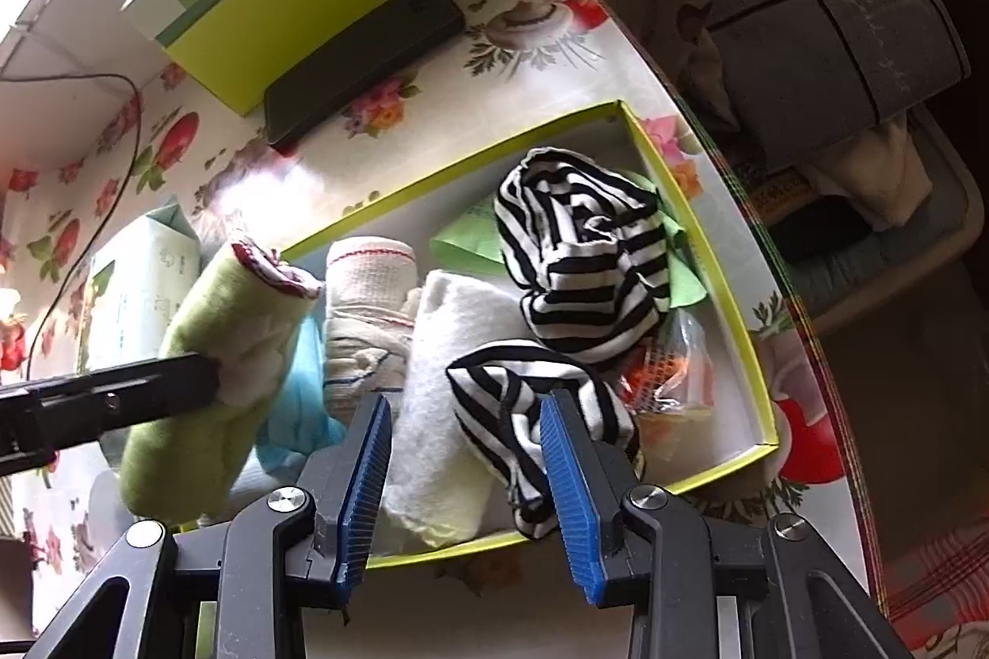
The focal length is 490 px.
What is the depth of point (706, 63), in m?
0.373
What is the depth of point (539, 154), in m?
0.195
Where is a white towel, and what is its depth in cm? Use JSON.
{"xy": [438, 486], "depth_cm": 16.7}
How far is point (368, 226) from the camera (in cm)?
23.0
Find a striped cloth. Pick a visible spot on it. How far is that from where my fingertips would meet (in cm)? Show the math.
Where the fingertips would meet: pixel (466, 413), depth ~ 12.9 cm
Striped cloth: pixel (592, 310), depth ~ 15.6 cm
Forward = object depth - fingertip depth = 15.6 - 12.9 = 2.7 cm
Right of the fingertips ~ 4.2 cm
Down from the fingertips ~ -2.6 cm
Straight-line distance = sqrt(forward**2 + right**2 + down**2) = sqrt(2.7**2 + 4.2**2 + (-2.6)**2) = 5.6 cm
